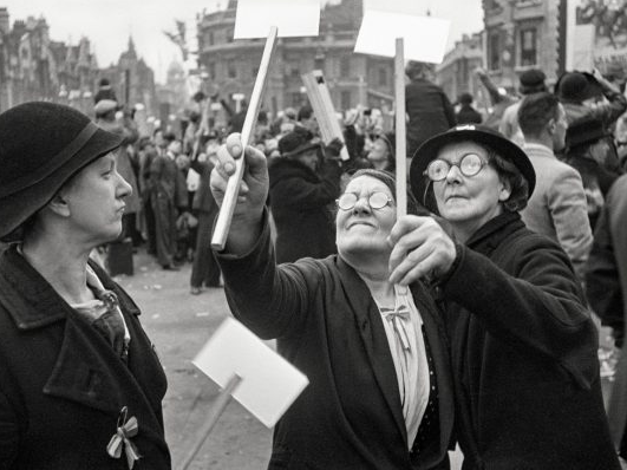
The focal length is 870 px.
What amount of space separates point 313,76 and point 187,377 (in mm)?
2834

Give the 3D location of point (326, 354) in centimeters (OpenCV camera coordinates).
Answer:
(4, 38, 273)

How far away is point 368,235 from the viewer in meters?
2.95

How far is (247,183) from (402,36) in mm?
599

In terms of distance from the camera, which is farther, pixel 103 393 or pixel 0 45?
pixel 0 45

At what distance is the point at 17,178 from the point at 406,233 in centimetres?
96

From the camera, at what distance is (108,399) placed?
2.14 meters

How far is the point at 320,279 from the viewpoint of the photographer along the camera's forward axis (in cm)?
292

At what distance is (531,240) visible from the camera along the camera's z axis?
2.67 meters

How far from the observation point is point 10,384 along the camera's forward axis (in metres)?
2.01

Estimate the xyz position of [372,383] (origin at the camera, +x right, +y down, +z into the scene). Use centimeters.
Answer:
(18, 46, 270)

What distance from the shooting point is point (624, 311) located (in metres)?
3.15

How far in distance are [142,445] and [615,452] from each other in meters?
1.42

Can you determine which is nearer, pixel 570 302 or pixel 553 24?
pixel 570 302

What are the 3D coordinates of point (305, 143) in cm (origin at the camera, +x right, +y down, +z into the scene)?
(-7, -77, 736)

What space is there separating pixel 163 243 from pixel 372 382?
36.2 feet

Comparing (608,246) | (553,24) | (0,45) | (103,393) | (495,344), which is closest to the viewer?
(103,393)

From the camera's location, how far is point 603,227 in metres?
3.11

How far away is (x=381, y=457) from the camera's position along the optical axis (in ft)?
8.79

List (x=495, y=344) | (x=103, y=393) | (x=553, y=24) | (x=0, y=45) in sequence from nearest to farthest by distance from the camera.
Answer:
(x=103, y=393), (x=495, y=344), (x=0, y=45), (x=553, y=24)

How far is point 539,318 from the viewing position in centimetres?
234

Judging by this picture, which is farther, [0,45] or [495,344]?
[0,45]

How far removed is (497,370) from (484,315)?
1.22ft
